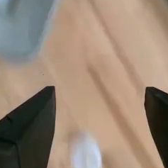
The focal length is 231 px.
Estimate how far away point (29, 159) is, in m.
0.07
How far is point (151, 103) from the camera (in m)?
0.10
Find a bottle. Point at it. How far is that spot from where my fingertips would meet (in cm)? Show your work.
Where the fingertips would meet: pixel (104, 95), depth: about 10.9 cm
Bottle: pixel (85, 154), depth: about 29.9 cm
Ahead = object depth - fingertip depth = 29.9 - 10.9 = 19.0 cm
Right of the fingertips: about -0.6 cm
Down from the fingertips: about 11.1 cm
Distance = sqrt(ahead^2 + right^2 + down^2) = sqrt(19.0^2 + (-0.6)^2 + 11.1^2) = 22.0 cm
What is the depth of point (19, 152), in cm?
6.0
